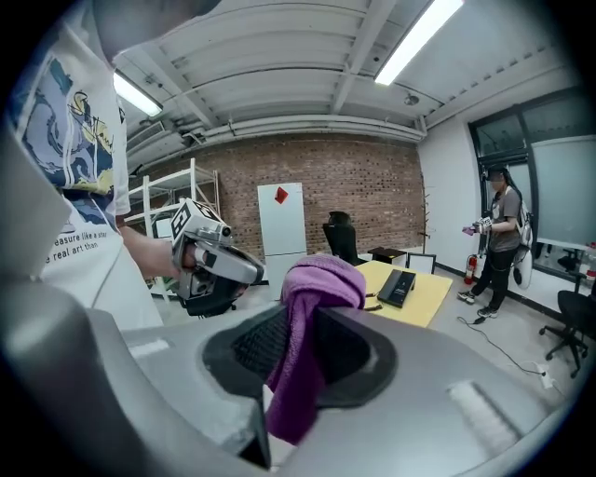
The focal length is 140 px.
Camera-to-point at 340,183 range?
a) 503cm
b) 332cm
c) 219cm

c

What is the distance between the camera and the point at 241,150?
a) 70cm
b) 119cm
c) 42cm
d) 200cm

d

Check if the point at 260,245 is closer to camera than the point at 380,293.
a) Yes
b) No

b

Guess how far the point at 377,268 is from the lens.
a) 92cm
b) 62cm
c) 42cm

a

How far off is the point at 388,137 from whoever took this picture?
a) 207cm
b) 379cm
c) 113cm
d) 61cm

a

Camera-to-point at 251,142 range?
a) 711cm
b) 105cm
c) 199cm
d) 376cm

c

